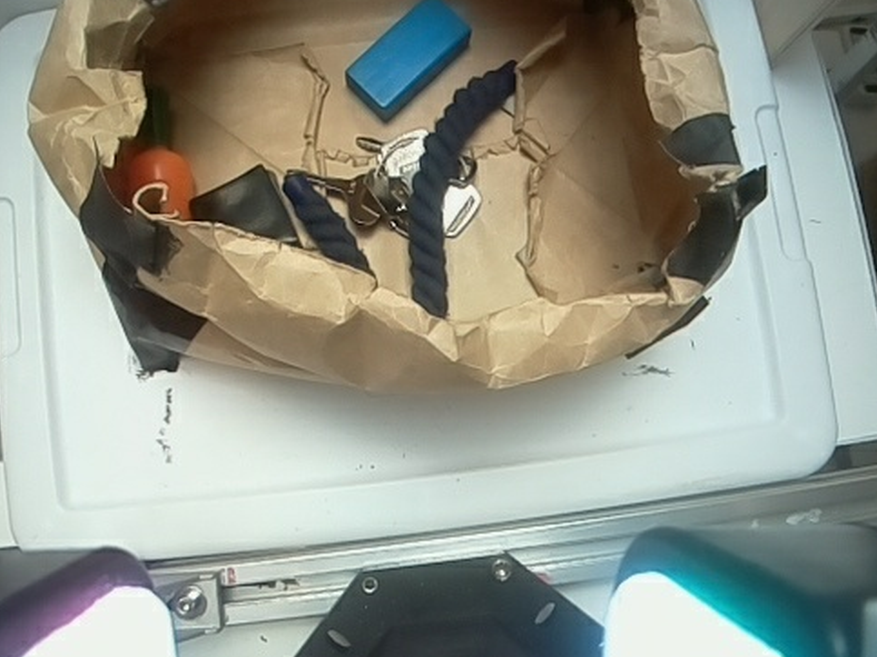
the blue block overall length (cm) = 6.7
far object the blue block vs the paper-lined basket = blue block
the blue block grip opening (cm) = 3.4
